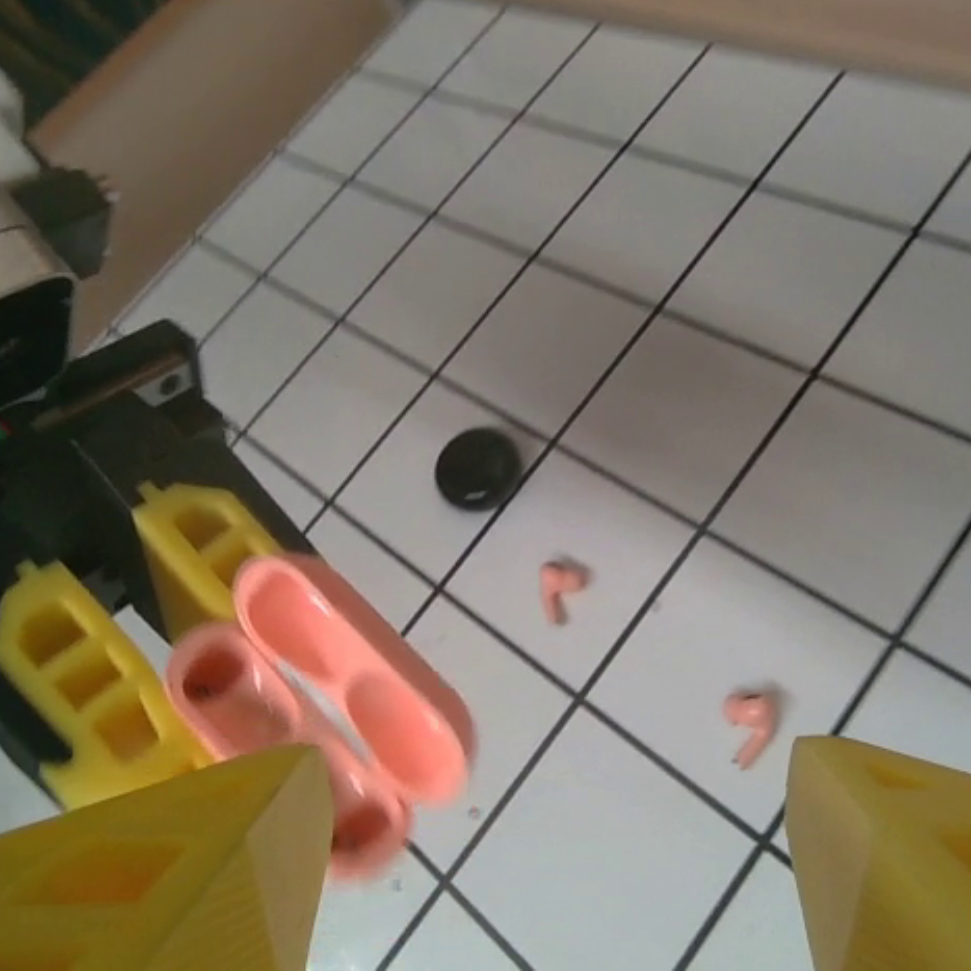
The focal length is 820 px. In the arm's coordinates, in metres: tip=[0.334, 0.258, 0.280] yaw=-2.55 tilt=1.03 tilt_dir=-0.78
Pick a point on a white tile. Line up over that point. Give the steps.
White tile: pixel (618, 897)
Where the gripper would land: (778, 906)
Gap right in the image ≈ -0.064 m
Gap up in the image ≈ 0.005 m
Image right, in the arm's axes = (cos(yaw), sin(yaw)) = (cos(-2.55), sin(-2.55)) = (-0.830, -0.558)
Image up, in the arm's axes = (-sin(yaw), cos(yaw)) = (0.558, -0.830)
Move = gap right × image right + gap up × image up = -0.064 × (-0.830, -0.558) + 0.005 × (0.558, -0.830) = (0.056, 0.032) m
Target = tip + move = (0.334, 0.258) + (0.056, 0.032) = (0.390, 0.290) m
Distance to move = √(0.056² + 0.032²) = 0.064 m
Already lined up (within 0.02 m)? 0.064 ≥ 0.02, so no
